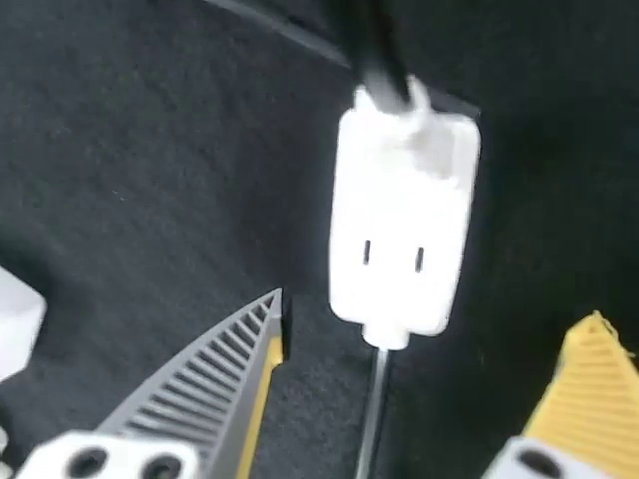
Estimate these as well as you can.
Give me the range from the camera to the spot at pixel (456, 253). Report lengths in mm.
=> Its depth is about 107 mm.
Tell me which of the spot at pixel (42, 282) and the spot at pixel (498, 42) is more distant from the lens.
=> The spot at pixel (42, 282) is more distant.
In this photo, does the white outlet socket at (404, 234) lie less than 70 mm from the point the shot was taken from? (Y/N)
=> N.
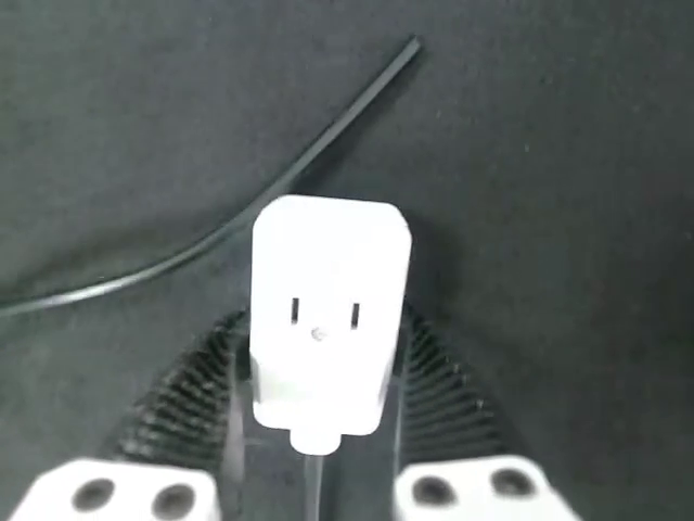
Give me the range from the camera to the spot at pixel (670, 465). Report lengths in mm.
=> Its depth is about 139 mm.
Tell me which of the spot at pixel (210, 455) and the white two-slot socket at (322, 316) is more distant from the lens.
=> The white two-slot socket at (322, 316) is more distant.
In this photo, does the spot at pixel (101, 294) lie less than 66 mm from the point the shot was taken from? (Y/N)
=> N.
